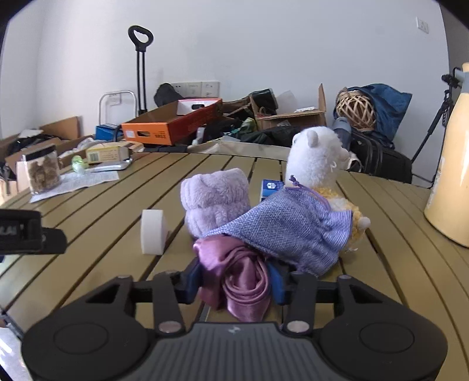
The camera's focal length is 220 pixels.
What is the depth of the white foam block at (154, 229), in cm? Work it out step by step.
True size ~ 4.5 cm
Opposite edges: (154, 209), (154, 255)
Size in the image = 255 - 209 = 46 px
Depth = focal length * true size / size in the image = 220 * 4.5 / 46 = 21.5 cm
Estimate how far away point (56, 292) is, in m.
0.139
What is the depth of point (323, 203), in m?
0.174
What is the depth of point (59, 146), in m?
0.877
